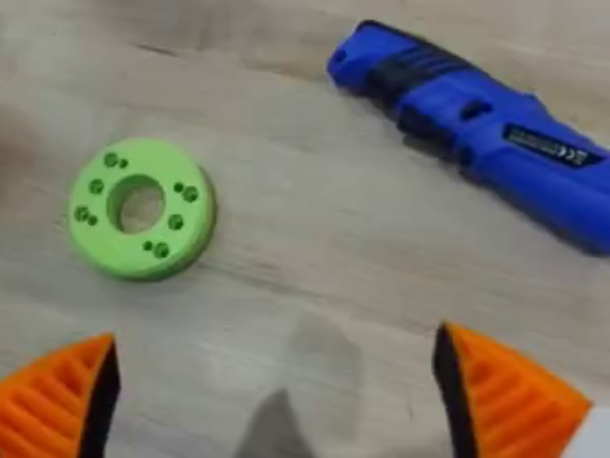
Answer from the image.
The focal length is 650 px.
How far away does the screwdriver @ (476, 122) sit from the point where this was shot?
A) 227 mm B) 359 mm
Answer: B
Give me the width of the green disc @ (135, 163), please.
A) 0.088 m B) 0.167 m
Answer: A
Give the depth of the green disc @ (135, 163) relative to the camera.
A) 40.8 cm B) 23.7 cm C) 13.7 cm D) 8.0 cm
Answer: A
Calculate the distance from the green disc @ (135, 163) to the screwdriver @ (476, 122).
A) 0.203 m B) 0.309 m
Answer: A
